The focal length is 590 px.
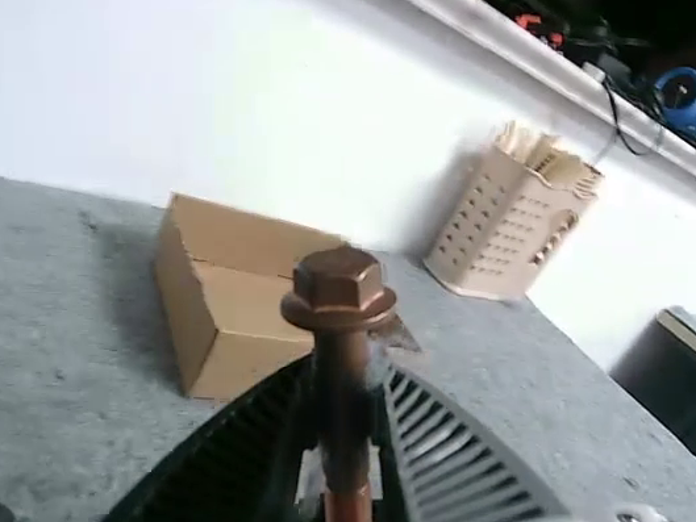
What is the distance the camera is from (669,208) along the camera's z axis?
0.909 metres

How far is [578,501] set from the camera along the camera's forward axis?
16.37 inches

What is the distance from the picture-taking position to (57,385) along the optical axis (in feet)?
0.947

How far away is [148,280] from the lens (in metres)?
0.403

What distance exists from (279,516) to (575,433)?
474 mm

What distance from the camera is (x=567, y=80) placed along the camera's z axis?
64.8 centimetres

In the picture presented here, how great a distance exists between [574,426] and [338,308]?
47.4cm

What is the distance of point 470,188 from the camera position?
2.195ft

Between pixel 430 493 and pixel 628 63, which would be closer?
pixel 430 493

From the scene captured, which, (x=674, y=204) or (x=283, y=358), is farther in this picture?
(x=674, y=204)

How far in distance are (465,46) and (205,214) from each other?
0.306m

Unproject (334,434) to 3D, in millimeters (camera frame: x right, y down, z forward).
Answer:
(-3, 33, 112)

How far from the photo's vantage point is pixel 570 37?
68.8 centimetres

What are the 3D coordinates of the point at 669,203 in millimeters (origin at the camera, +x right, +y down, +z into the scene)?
(489, -88, 899)

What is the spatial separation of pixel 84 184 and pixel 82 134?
40 millimetres

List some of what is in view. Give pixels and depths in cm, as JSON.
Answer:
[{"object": "held bolt", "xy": [338, 297], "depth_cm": 11.0}]

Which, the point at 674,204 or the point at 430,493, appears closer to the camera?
the point at 430,493

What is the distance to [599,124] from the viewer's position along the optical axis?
0.738 m
